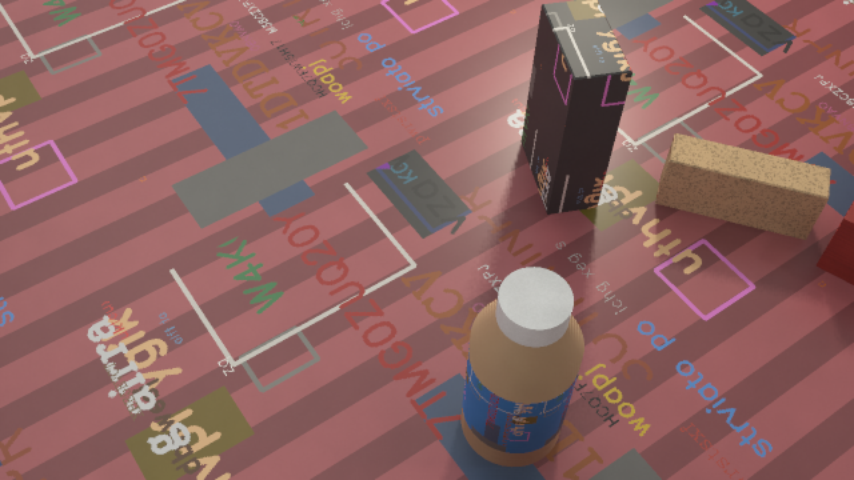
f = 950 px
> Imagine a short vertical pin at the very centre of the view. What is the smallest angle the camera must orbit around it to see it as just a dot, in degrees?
37°
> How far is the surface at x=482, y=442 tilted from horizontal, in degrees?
89°
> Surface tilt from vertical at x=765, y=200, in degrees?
0°
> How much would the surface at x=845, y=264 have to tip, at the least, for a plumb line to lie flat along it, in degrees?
0°
